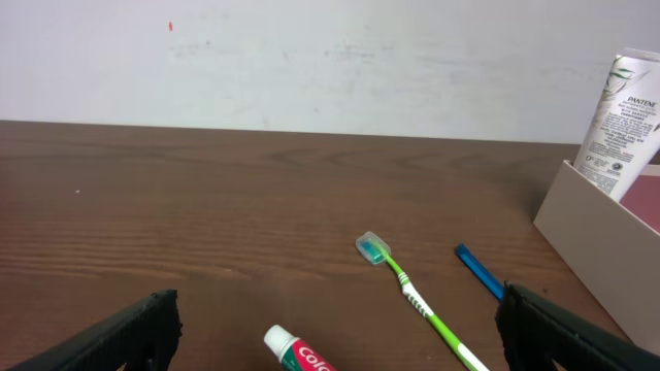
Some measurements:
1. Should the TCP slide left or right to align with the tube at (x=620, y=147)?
Right
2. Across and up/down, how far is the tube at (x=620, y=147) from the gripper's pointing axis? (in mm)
Right by 282 mm, down by 37 mm
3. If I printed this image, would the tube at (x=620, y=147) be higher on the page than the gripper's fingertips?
Yes
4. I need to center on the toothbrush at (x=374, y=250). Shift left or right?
Right
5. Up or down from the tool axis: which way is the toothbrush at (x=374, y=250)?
Down
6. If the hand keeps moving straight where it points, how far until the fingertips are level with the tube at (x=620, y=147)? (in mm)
About 238 mm
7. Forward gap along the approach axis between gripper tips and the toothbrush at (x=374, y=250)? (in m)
About 0.211 m
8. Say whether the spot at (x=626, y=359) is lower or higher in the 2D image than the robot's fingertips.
Lower
